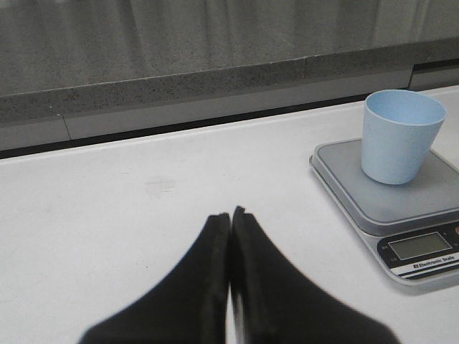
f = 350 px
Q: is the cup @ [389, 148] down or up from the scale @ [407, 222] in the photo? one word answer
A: up
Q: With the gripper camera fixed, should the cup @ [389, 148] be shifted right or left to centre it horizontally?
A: left
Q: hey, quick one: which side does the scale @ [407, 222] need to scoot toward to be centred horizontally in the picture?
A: left
